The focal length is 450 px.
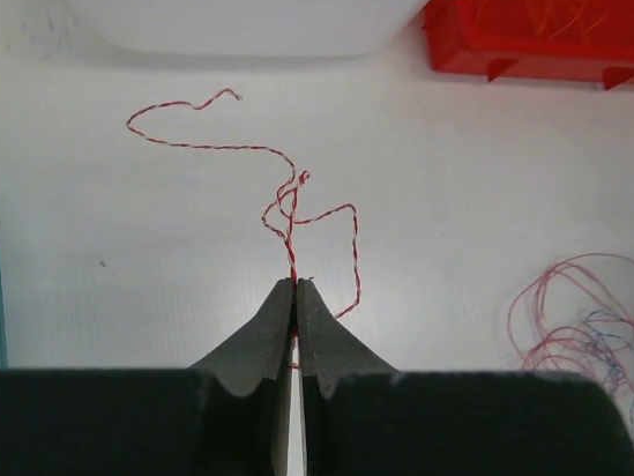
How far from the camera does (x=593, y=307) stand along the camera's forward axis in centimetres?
45.8

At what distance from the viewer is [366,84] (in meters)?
0.430

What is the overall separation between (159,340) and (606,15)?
57.7cm

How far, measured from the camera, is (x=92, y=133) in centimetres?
35.9

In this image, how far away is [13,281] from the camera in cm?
32.8

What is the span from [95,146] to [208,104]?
10.0cm

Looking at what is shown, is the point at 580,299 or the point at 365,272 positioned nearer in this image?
the point at 365,272

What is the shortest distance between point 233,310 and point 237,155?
0.431 ft

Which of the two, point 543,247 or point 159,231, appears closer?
point 159,231

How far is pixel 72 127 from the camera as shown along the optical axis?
0.356 m

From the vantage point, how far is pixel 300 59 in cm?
41.6

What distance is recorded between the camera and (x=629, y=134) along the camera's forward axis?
1.656 ft

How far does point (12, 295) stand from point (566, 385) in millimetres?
384

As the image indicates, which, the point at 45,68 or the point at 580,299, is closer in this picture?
the point at 45,68

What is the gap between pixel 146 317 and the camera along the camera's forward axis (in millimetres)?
349

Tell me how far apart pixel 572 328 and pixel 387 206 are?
0.221m

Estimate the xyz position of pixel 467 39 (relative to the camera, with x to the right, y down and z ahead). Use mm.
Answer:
(123, -163, 374)

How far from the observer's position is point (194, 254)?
14.41 inches

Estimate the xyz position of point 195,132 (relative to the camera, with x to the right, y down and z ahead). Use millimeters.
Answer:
(-104, -90, 381)

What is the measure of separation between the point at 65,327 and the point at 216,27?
0.252 meters

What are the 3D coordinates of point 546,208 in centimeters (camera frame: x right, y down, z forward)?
(23.1, -3.0, 46.2)
